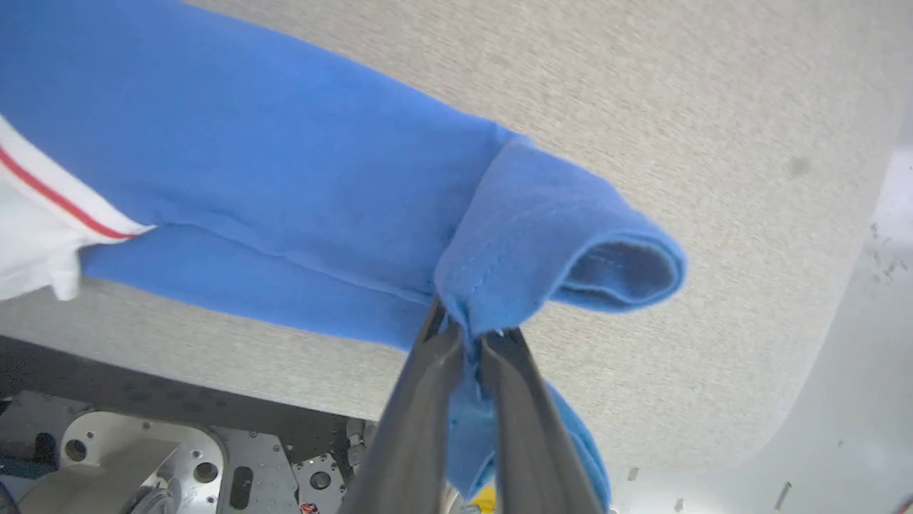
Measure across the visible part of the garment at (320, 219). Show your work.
Actual size ≈ 13.1 cm
Edges: (291, 325), (362, 67)
Size in pixels = √((362 - 291)² + (325 - 67)²) = 268 px
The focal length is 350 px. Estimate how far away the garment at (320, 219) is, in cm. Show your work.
Distance from the camera = focal length · actual size / size in pixels = 350 · 13.1 / 268 = 17.1 cm
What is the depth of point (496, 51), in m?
0.182
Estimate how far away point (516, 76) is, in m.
0.186
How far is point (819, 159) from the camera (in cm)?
25.0
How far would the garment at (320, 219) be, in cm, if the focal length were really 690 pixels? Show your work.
Distance from the camera = focal length · actual size / size in pixels = 690 · 13.1 / 268 = 33.7 cm
